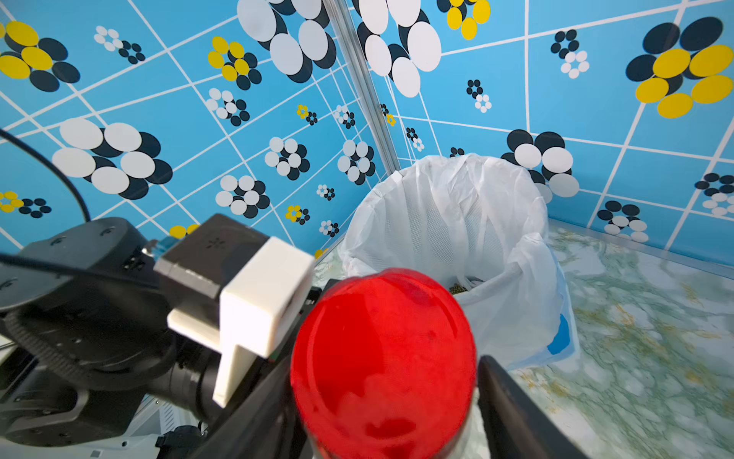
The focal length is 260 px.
Should the TCP slide left or right to align with the bagged bin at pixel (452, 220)? Tell me briefly. The bagged bin? right.
Q: how far are the fingertips from the glossy red screw lid? Roughly is fine. Tell me briefly. The glossy red screw lid is 1 inch away.
Tell me how much farther the gripper must advance to line up with the bagged bin. Roughly is fine. Tell me briefly. 13 inches more.
